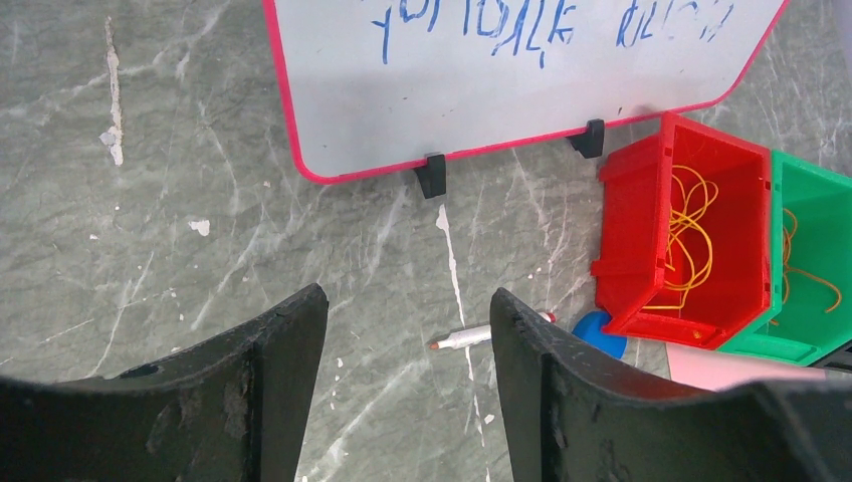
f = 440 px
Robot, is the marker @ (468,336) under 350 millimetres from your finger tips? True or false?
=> true
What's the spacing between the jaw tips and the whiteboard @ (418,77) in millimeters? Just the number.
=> 176
